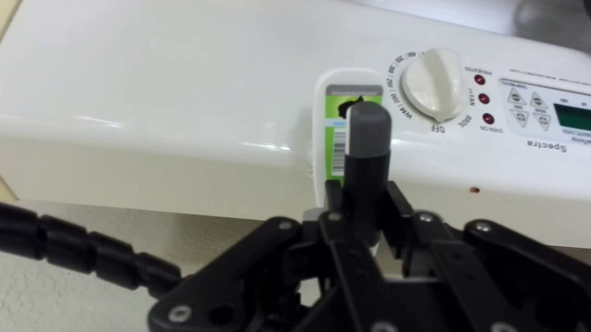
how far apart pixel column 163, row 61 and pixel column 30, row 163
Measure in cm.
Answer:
roughly 9.7 centimeters
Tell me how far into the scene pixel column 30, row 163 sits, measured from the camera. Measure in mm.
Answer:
I'd estimate 198 millimeters.
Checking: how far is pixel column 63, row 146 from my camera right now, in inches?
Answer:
I'd say 7.5 inches.
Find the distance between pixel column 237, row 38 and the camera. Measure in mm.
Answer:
I'd say 232 millimeters.
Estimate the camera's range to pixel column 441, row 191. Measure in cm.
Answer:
23.2 centimeters, roughly.
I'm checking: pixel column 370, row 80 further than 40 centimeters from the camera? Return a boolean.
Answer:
false
